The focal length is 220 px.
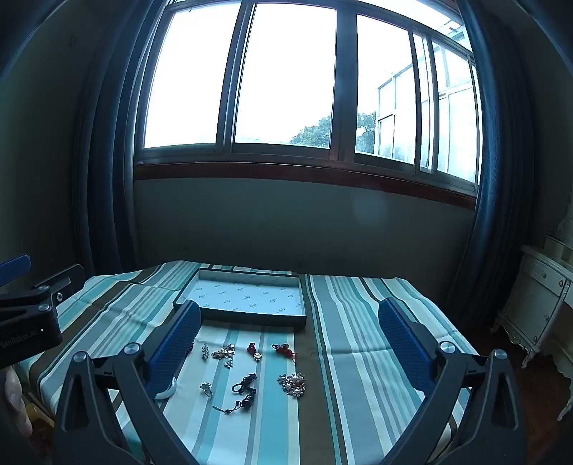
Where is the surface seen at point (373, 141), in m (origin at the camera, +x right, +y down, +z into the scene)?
(0.441, -0.529, 1.019)

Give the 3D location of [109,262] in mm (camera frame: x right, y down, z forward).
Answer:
(-854, 100, 767)

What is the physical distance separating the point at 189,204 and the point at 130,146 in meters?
0.445

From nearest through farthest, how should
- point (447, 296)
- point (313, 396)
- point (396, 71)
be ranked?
1. point (313, 396)
2. point (396, 71)
3. point (447, 296)

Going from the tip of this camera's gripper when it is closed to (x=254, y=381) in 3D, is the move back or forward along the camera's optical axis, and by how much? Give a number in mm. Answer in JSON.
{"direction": "forward", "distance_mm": 194}

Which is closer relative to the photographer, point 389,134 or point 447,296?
point 389,134

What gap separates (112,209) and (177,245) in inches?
15.07

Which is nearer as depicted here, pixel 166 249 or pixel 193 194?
pixel 193 194

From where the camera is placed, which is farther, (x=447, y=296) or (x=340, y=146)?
(x=447, y=296)

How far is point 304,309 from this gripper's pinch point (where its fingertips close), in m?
0.410

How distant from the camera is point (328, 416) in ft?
0.850

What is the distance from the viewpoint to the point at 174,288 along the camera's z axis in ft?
1.980

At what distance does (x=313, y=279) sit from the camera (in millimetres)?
760

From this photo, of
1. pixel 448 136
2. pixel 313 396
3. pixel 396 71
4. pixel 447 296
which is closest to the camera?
pixel 313 396

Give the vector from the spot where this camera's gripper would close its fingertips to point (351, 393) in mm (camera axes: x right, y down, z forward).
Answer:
(105, 230, 175)

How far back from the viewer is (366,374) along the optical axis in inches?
13.55

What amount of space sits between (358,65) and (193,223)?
1200mm

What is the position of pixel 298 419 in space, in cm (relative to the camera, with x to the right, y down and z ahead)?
(1.2, 27.4, 25.5)

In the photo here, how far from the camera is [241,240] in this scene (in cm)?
100.1

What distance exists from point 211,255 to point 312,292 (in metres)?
0.581

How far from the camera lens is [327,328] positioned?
48.5 cm

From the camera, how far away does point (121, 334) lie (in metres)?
0.350

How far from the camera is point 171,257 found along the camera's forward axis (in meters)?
1.020

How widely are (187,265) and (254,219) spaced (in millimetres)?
361

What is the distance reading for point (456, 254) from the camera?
106.1 cm

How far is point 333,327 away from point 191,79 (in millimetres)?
1280

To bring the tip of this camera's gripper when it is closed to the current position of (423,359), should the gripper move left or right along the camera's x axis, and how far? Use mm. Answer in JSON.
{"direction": "right", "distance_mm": 49}
